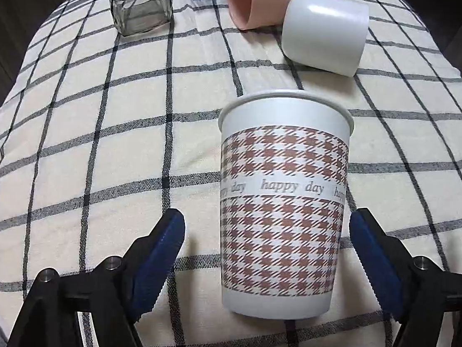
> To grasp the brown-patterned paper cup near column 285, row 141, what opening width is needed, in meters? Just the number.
0.05
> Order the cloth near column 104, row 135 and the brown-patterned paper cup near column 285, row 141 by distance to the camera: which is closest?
brown-patterned paper cup
